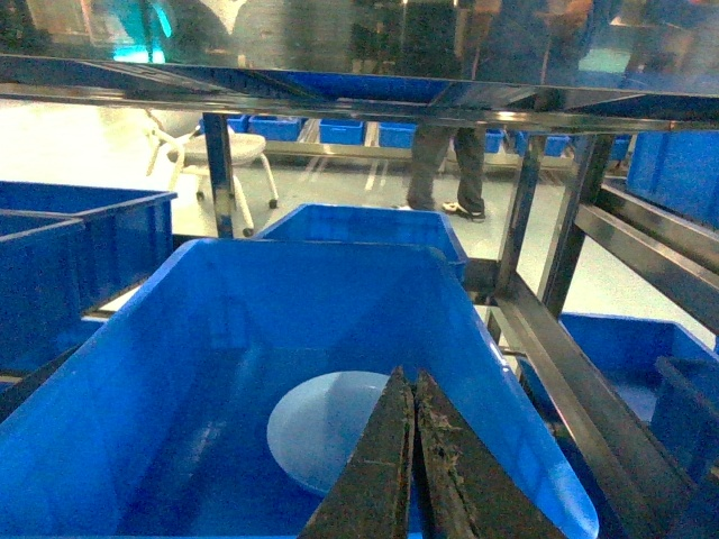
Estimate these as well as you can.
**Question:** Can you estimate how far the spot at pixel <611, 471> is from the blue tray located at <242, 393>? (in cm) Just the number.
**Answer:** 45.3

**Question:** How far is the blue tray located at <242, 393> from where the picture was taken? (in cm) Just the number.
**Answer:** 55.9

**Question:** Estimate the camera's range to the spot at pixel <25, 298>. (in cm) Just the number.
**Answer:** 63.0

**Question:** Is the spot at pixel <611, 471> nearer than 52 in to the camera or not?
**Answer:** Yes.

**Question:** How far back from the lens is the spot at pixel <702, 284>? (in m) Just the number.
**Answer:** 0.561

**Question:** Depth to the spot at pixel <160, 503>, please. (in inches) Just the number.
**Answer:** 16.0

